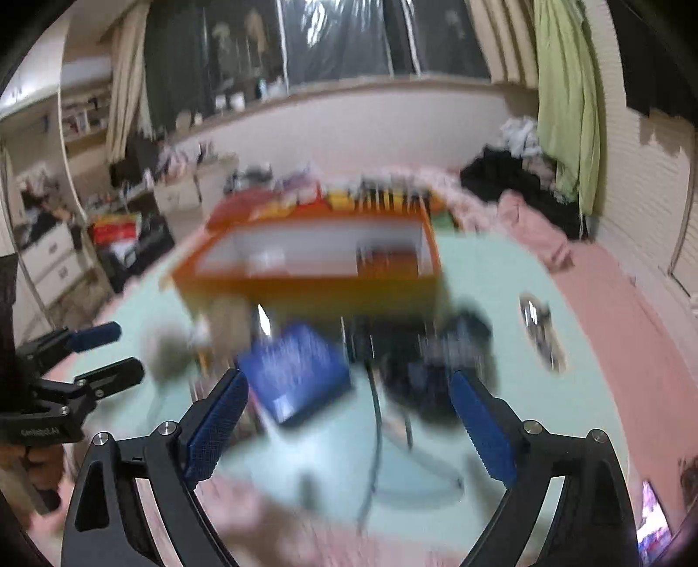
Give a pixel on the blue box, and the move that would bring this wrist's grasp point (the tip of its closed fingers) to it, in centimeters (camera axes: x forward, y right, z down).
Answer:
(296, 371), offset (5.4, -3.7, 1.7)

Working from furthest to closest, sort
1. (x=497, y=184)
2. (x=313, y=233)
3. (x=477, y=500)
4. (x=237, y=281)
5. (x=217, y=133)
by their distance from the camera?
1. (x=217, y=133)
2. (x=497, y=184)
3. (x=313, y=233)
4. (x=237, y=281)
5. (x=477, y=500)

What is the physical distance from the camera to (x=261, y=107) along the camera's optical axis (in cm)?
126.6

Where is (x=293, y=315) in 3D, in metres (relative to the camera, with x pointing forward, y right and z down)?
(0.220, -0.044, 0.016)

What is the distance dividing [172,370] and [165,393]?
28 millimetres

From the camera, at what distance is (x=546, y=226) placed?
0.635 meters

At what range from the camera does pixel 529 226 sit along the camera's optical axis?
0.685 m

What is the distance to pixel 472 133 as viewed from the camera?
124.8 centimetres

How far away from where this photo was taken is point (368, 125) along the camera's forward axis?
1.314 metres

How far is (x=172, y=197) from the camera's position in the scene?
1391 mm

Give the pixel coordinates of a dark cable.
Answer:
(378, 441)

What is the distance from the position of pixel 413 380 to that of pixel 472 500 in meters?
0.094

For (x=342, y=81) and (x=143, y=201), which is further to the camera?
(x=143, y=201)

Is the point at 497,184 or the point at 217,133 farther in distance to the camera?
the point at 217,133

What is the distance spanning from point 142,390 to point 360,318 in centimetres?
23.2

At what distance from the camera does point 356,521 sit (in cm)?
11.6

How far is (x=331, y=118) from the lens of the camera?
1.300m

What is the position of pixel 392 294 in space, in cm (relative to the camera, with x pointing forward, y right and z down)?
(19.4, 3.3, -0.1)

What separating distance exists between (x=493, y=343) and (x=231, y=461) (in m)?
0.238
